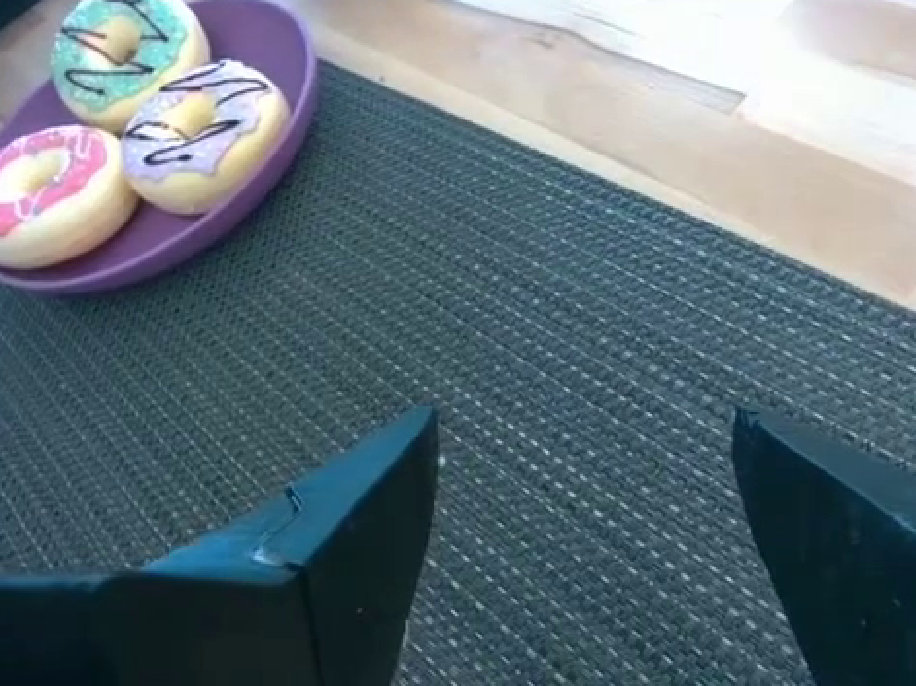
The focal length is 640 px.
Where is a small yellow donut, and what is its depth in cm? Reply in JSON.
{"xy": [203, 133], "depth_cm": 29.3}
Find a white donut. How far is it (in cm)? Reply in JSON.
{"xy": [43, 206], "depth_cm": 28.8}
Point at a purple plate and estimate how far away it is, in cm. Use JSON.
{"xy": [259, 35], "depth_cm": 35.8}
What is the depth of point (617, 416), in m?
0.21
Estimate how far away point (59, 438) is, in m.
0.27
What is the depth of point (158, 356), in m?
0.28
